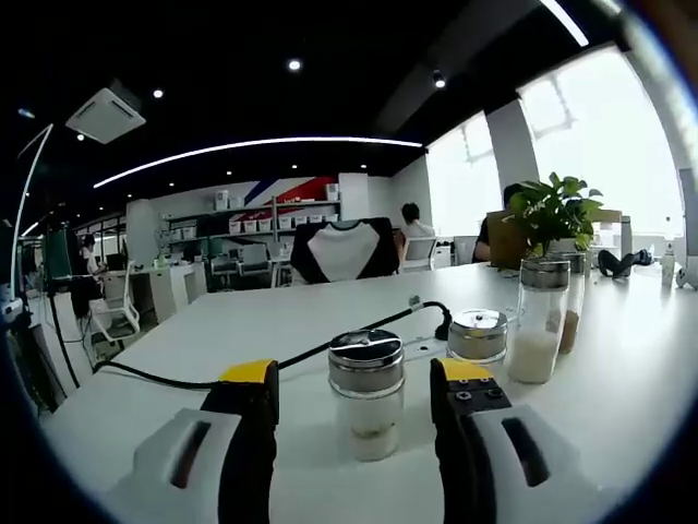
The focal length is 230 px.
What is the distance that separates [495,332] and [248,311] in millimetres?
517

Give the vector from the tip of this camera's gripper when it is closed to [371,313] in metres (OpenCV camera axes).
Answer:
(0.033, 0.056, 0.333)

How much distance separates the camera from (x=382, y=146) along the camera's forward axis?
4327 mm

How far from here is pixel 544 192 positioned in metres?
0.564

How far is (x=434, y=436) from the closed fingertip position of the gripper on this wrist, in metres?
0.101

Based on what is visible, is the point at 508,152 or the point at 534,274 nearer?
the point at 534,274

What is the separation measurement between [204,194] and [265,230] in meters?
1.790

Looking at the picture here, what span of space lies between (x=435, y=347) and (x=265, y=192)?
17.023 ft

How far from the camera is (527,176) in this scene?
193.0 cm

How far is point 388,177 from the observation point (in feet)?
17.567

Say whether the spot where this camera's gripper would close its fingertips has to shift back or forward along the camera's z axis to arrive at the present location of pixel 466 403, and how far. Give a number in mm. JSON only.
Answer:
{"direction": "back", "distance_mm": 65}

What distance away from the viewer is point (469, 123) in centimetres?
269.8

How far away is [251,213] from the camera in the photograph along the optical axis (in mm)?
4537

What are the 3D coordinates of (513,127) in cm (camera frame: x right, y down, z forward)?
(188.1, -160.7, 192.2)

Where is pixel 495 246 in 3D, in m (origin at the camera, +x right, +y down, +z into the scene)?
(0.608, -0.065, 0.870)

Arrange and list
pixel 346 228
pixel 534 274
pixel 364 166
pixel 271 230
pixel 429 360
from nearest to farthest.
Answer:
1. pixel 534 274
2. pixel 429 360
3. pixel 346 228
4. pixel 271 230
5. pixel 364 166

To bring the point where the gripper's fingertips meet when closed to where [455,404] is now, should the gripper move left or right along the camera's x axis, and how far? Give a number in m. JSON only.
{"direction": "right", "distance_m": 0.035}

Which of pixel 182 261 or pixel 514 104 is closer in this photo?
pixel 514 104

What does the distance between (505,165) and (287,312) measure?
115.86 inches

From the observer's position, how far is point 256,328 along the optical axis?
0.392m

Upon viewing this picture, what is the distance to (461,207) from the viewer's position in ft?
10.741

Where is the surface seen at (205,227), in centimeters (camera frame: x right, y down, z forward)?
(-228.3, -50.7, 290.6)

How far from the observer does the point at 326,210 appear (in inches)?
191.98

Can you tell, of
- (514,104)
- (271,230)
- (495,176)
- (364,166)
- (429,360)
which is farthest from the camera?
(364,166)

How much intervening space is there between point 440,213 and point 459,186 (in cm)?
72.3

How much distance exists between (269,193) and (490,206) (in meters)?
4.337
